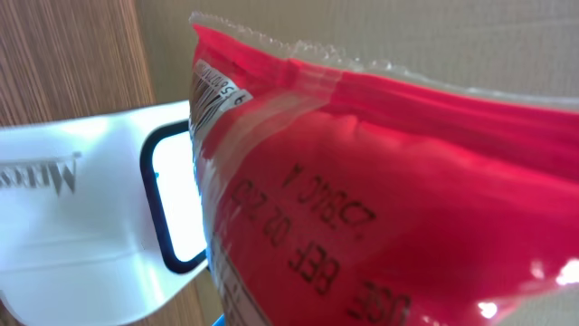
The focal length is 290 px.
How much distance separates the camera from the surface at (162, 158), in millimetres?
129 millimetres

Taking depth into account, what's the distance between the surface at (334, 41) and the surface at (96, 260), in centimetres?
20.4 centimetres

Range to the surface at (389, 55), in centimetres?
22.3 centimetres

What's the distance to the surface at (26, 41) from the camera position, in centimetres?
13.9 centimetres

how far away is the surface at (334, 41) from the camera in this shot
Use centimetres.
22.4 centimetres

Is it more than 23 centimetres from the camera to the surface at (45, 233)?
No

